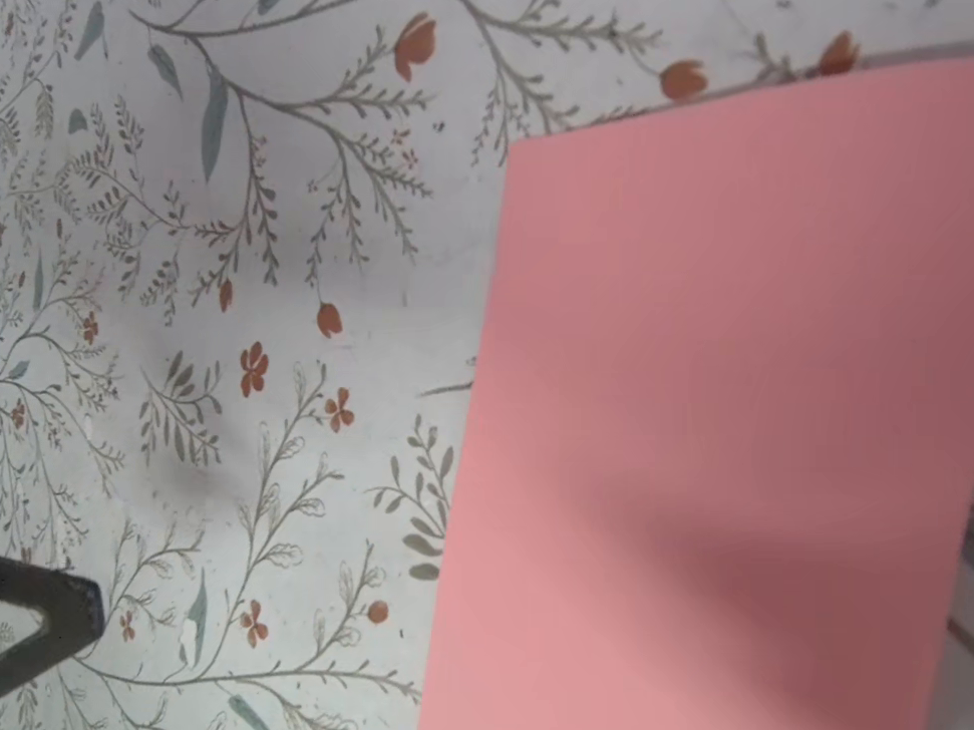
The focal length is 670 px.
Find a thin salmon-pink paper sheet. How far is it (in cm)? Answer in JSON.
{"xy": [754, 277], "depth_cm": 12.7}
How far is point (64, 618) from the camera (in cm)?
18.6
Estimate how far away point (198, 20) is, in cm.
25.7
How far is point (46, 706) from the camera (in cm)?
32.5
